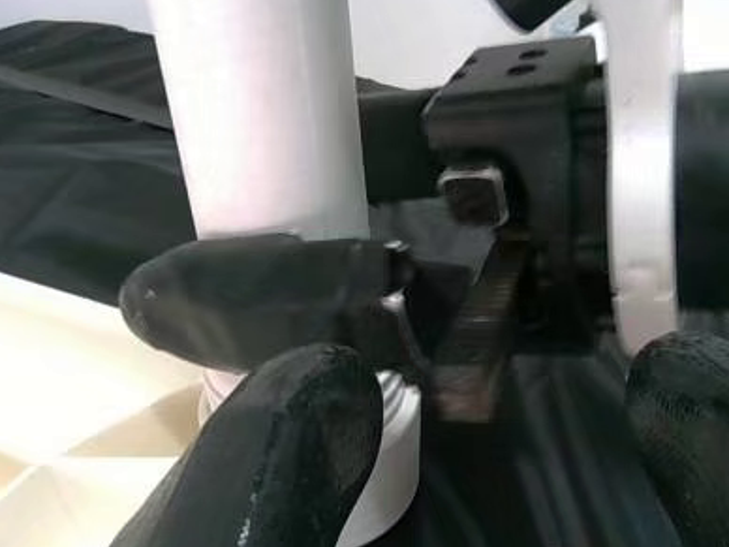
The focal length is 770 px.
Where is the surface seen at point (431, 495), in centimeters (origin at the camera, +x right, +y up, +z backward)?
(1.8, -5.9, -20.2)

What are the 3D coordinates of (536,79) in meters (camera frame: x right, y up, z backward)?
(0.031, 0.034, -0.136)

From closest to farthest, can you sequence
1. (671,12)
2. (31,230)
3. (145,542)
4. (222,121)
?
(145,542) < (671,12) < (222,121) < (31,230)

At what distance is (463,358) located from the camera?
0.412 feet

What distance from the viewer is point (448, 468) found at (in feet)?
0.686

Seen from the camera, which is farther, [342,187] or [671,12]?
[342,187]

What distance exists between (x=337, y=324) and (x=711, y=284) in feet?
0.214

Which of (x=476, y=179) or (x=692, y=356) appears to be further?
(x=476, y=179)

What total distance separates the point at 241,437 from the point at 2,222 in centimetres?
31.1

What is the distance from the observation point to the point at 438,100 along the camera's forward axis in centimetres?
14.7

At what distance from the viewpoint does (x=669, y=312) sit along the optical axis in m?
0.124

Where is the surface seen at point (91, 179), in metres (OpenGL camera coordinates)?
(-0.126, 0.044, -0.381)

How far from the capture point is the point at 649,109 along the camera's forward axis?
11.7 cm

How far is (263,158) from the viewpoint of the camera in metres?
0.156

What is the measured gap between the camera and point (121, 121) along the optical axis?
447 mm

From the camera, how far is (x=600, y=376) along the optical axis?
0.228m

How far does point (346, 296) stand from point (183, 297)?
0.038 metres

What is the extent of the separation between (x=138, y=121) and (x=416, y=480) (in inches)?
12.18

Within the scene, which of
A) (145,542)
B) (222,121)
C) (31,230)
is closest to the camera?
(145,542)

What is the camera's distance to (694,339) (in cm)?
8.8

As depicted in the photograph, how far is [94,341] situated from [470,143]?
0.463ft

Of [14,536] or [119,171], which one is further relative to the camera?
[119,171]
